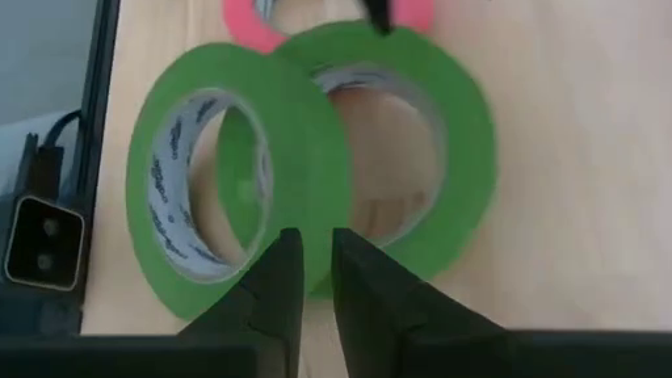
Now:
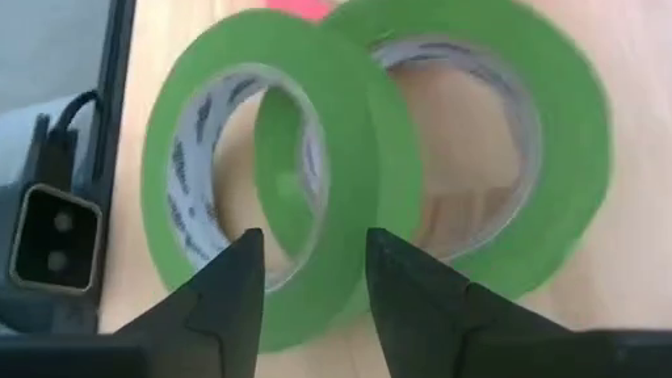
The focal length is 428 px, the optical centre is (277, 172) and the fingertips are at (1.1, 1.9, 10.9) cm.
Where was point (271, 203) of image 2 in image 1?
[232, 209]
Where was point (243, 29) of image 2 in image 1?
[208, 59]
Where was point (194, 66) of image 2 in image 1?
[168, 89]
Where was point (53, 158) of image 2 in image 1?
[41, 171]
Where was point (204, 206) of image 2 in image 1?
[181, 213]
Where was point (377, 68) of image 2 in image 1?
[318, 92]
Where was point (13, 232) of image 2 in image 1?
[7, 237]
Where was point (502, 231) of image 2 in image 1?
[417, 224]
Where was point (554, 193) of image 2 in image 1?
[455, 193]
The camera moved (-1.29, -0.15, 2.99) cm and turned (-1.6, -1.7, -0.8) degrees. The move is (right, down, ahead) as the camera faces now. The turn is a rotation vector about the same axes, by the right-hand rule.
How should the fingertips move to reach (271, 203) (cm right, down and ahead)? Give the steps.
Match in image 1: (232, 209)
Lens distortion: small
Corrected for the turn = (232, 209) rotated by (1.6, 1.7, 0.8) degrees = (244, 196)
Disparity in x = 244 - 271 = -27 px
Pixels from centre = 244 - 277 = -33 px
Depth = (focal length × move right - pixels from centre × move ahead) / disparity = (428 × (-1.29) - (-33) × 2.99) / (-27) = (-552.12 - (-98.67)) / (-27) = -453.45 / (-27) = 16.8 cm
Right of the camera = (x - centre x) × depth / focal length = (271 - 277) × 16.8 / 428 = -0.2 cm
Down from the camera = (y - centre y) × depth / focal length = (203 - 172) × 16.8 / 428 = 1.2 cm
Offset = (right, down, depth) - fingertips = (-0.2, 1.2, 16.8) - (1.1, 1.9, 10.9) = (-1.3, -0.7, 5.9) cm
Between the fingers? no
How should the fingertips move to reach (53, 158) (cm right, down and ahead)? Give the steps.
Match in image 1: (41, 171)
Lens distortion: small
Corrected for the turn = (41, 171) rotated by (1.6, 1.7, 0.8) degrees = (57, 156)
Disparity in x = 57 - 53 = 4 px, too small to triangulate
Depth by eye ≈ 21.1 cm
Right of the camera ≈ -11.2 cm
Down from the camera ≈ -0.7 cm
Offset = (right, down, depth) - fingertips = (-11.2, -0.7, 21.1) - (1.1, 1.9, 10.9) = (-12.3, -2.6, 10.2) cm
Between the fingers? no
